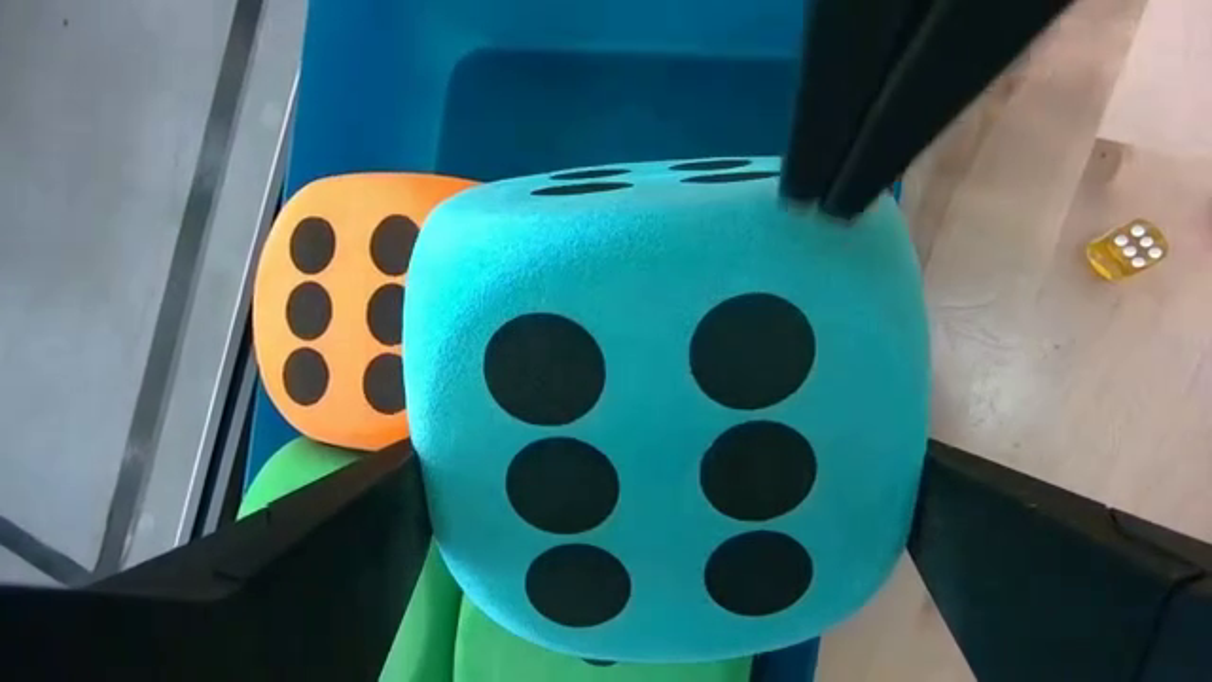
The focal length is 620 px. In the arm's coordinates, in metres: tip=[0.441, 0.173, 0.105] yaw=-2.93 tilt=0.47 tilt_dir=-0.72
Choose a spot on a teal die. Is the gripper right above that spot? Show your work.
Teal die: at (663, 396)
Going straight down, the gripper lands at: (668, 453)
Offset right in the picture ≈ 0.005 m
Offset up in the picture ≈ 0.011 m
Picture right, in the arm's axes = (cos(yaw), sin(yaw)) = (cos(-2.93), sin(-2.93)) = (-0.978, -0.210)
Picture up, in the arm's axes = (-sin(yaw), cos(yaw)) = (0.210, -0.978)
Move = offset right × picture right + offset up × picture up = 0.005 × (-0.978, -0.210) + 0.011 × (0.210, -0.978) = (-0.003, -0.012) m
New position = tip + move = (0.441, 0.173) + (-0.003, -0.012) = (0.438, 0.161) m
Distance to move = √((-0.003)² + (-0.012)²) = 0.012 m
Lined up (within 0.02 m)? 0.012 < 0.02, so yes
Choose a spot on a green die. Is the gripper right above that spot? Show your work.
Green die: at (425, 616)
Going straight down, the gripper lands at: (668, 453)
Offset right in the picture ≈ -0.075 m
Offset up in the picture ≈ -0.052 m
Picture right, in the arm's axes = (cos(yaw), sin(yaw)) = (cos(-2.93), sin(-2.93)) = (-0.978, -0.210)
Picture up, in the arm's axes = (-sin(yaw), cos(yaw)) = (0.210, -0.978)
Move = offset right × picture right + offset up × picture up = -0.075 × (-0.978, -0.210) + (-0.052) × (0.210, -0.978) = (0.062, 0.067) m
New position = tip + move = (0.441, 0.173) + (0.062, 0.067) = (0.503, 0.240) m
Distance to move = √(0.062² + 0.067²) = 0.091 m
Lined up (within 0.02 m)? 0.091 ≥ 0.02, so no
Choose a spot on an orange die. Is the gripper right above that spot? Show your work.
Orange die: at (339, 302)
Going straight down, the gripper lands at: (668, 453)
Offset right in the picture ≈ -0.101 m
Offset up in the picture ≈ 0.034 m
Picture right, in the arm's axes = (cos(yaw), sin(yaw)) = (cos(-2.93), sin(-2.93)) = (-0.978, -0.210)
Picture up, in the arm's axes = (-sin(yaw), cos(yaw)) = (0.210, -0.978)
Move = offset right × picture right + offset up × picture up = -0.101 × (-0.978, -0.210) + 0.034 × (0.210, -0.978) = (0.106, -0.012) m
New position = tip + move = (0.441, 0.173) + (0.106, -0.012) = (0.547, 0.161) m
Distance to move = √(0.106² + (-0.012)²) = 0.107 m
Lined up (within 0.02 m)? 0.107 ≥ 0.02, so no
